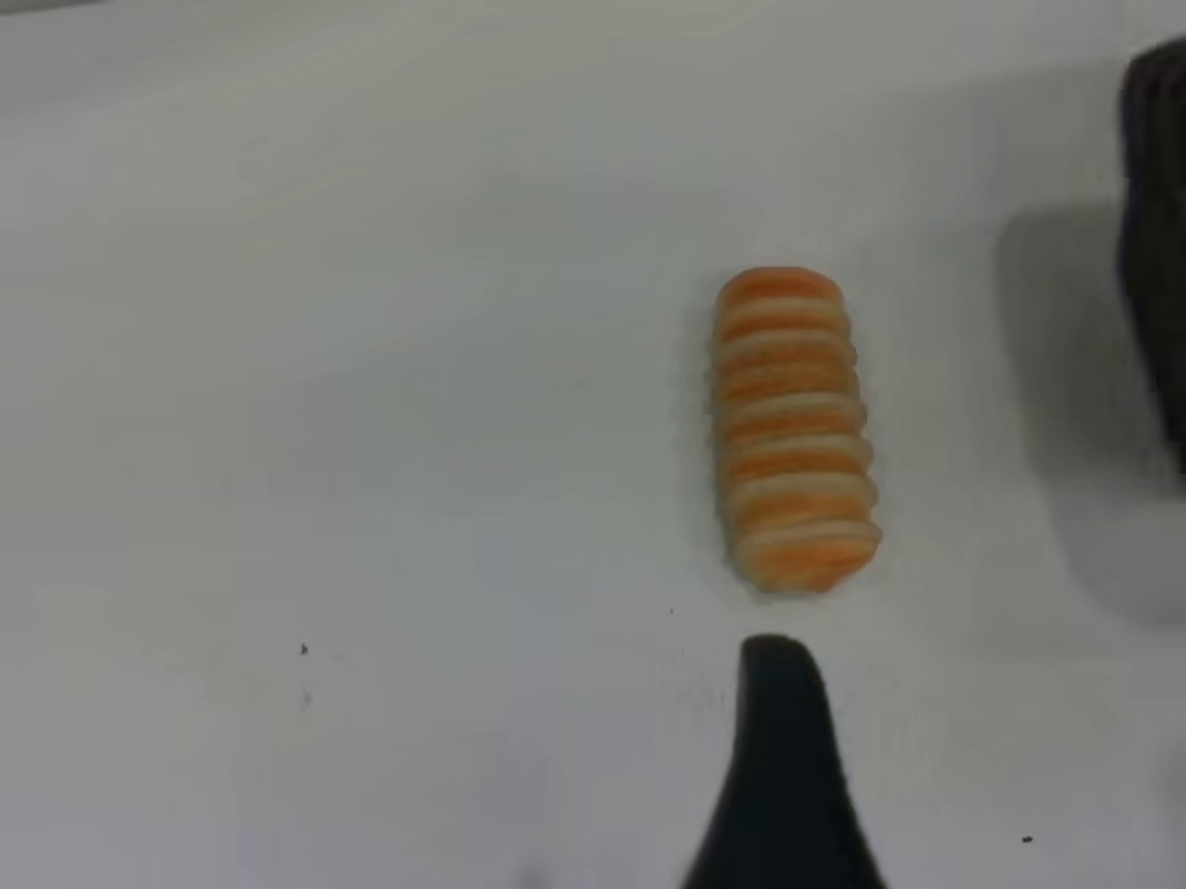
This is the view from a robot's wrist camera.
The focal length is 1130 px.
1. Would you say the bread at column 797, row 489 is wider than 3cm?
Yes
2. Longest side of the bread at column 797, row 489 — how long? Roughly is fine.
14cm
